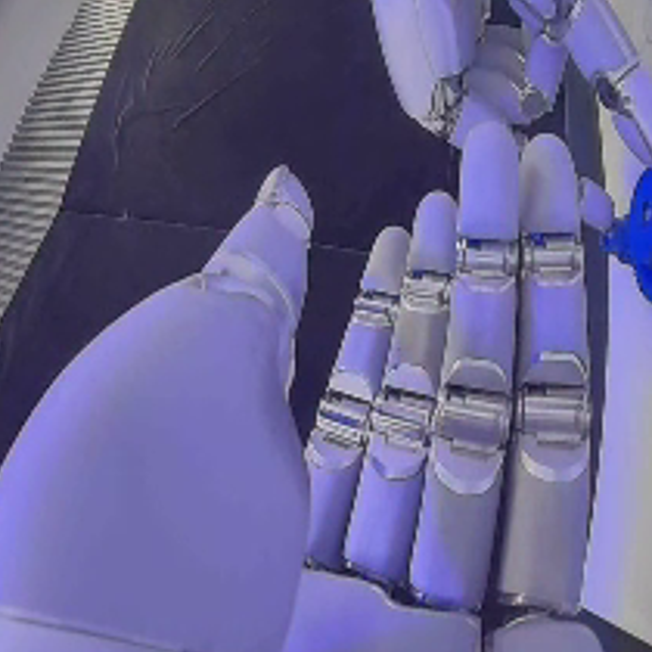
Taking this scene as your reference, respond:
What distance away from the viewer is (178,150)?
0.967m

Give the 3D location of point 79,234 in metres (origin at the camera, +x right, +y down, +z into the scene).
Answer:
(-0.653, -0.199, 0.992)

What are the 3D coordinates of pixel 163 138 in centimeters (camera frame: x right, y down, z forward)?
(-41.2, -39.3, 99.5)

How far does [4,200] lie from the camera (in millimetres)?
1230

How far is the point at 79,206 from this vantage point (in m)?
1.027

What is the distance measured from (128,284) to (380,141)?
60.6cm

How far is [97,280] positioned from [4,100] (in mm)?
1192

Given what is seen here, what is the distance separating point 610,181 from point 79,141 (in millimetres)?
1432

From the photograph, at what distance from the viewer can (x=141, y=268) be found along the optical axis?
2.948ft

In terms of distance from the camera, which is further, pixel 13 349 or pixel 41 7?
pixel 41 7

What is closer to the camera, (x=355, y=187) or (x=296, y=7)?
(x=355, y=187)

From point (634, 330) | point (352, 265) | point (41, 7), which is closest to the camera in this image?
point (634, 330)

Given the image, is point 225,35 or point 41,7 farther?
point 41,7

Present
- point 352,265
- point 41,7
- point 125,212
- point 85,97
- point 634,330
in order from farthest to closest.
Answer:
1. point 41,7
2. point 85,97
3. point 125,212
4. point 352,265
5. point 634,330

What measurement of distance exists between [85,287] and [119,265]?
10.8 cm

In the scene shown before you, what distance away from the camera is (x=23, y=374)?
88.0 centimetres

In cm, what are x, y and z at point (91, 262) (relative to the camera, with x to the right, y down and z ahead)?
(-58.4, -13.0, 94.9)

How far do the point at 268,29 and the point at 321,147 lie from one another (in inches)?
14.87

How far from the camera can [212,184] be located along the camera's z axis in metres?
0.907

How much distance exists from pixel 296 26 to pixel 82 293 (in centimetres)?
76.6

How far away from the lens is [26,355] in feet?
2.955

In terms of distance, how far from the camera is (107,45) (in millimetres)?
1309

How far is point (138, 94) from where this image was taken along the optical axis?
42.39 inches
